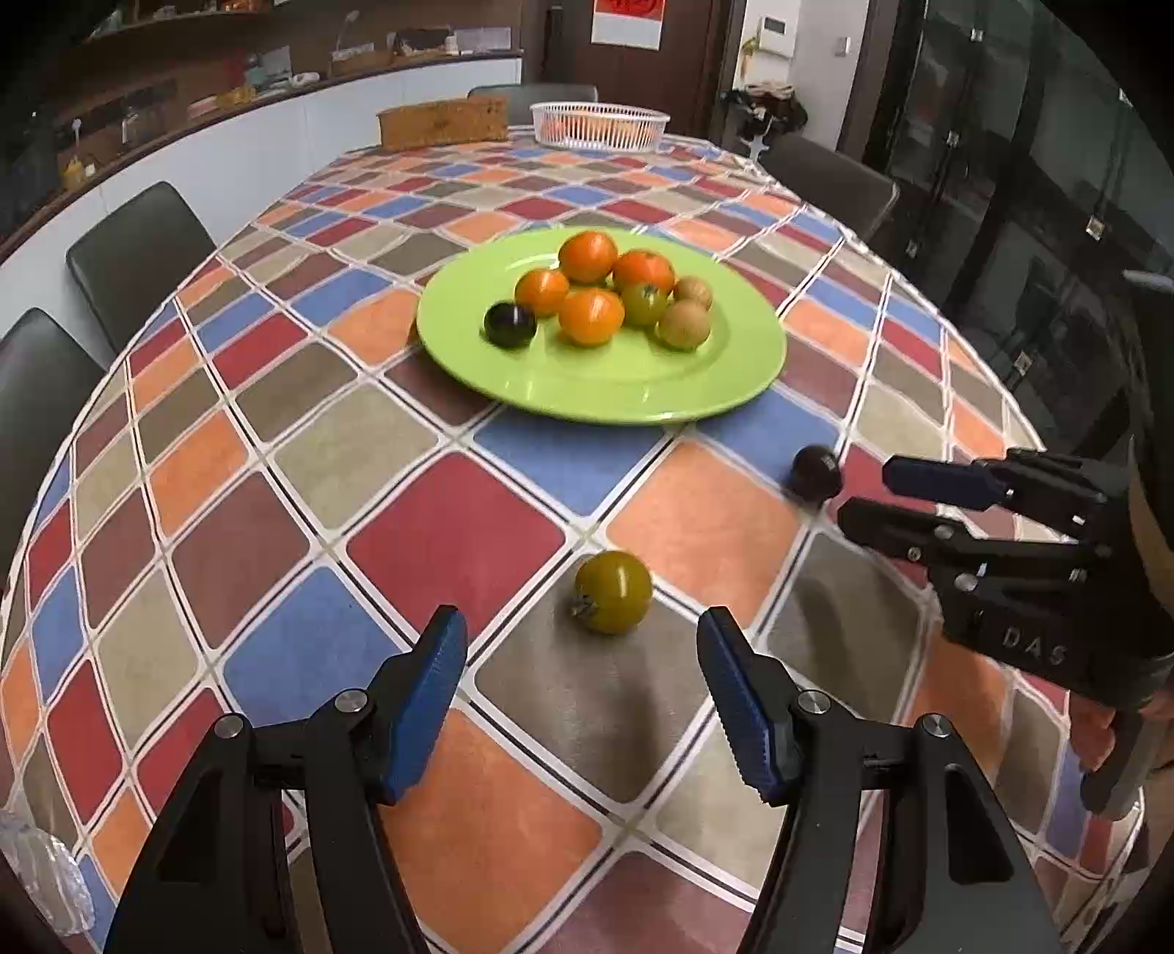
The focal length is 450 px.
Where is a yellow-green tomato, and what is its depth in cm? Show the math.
Location: (613, 591)
Edge pixels: (608, 636), (617, 549)
Apparent span = sqrt((617 - 608)^2 + (636 - 549)^2) = 87 px
Real span ≈ 2.8 cm
Depth = focal length * real span / apparent span = 450 * 2.8 / 87 = 14.5 cm
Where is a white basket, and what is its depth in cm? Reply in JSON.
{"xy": [599, 125], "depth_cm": 59.1}
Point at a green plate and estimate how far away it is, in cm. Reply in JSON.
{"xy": [602, 382], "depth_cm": 21.6}
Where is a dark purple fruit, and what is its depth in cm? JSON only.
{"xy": [817, 474], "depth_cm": 18.3}
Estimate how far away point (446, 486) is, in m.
0.186
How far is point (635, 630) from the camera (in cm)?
15.6
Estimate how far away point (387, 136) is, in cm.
60.2
